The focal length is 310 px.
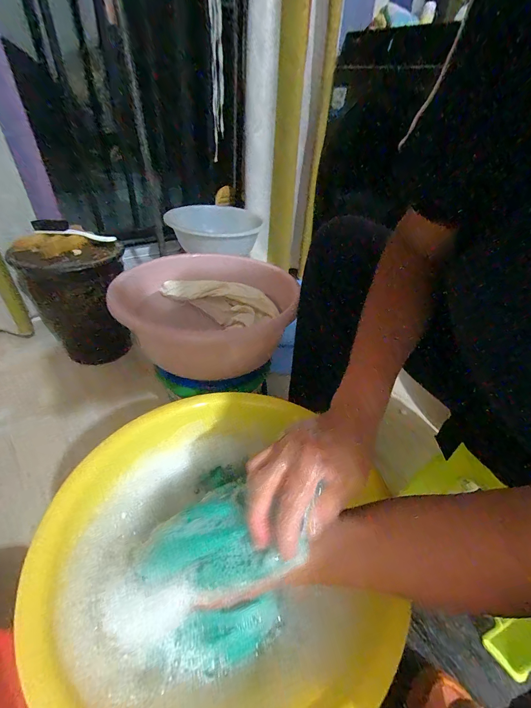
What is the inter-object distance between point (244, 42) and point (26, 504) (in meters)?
1.438

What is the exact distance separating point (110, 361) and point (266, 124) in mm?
1045

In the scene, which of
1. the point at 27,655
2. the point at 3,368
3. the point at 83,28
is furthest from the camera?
the point at 3,368

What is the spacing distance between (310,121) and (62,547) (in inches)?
52.23

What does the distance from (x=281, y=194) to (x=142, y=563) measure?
1.225 meters

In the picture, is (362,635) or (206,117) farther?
(206,117)

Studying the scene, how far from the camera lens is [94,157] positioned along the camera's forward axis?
0.952 m

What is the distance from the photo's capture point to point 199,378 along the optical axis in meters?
0.597

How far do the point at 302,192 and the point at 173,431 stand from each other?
1118 millimetres

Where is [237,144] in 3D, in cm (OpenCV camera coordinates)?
(-10.6, -82.8, 127.3)

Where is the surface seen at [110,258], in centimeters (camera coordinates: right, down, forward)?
(-40.5, -24.6, 83.9)

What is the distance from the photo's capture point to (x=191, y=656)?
0.250 m

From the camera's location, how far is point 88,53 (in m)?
0.771

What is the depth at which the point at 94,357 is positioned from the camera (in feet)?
3.079

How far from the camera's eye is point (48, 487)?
2.125 feet

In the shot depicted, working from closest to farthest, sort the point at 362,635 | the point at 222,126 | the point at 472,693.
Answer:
the point at 362,635 → the point at 472,693 → the point at 222,126

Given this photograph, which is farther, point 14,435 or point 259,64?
point 259,64

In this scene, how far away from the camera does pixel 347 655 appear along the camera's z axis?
0.235m

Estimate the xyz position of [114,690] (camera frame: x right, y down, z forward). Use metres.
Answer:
(-0.107, 0.242, 0.214)

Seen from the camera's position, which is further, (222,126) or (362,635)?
(222,126)

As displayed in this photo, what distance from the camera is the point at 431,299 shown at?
0.332 meters

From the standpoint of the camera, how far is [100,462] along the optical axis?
13.97 inches

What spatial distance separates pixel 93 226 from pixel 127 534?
3.854 ft
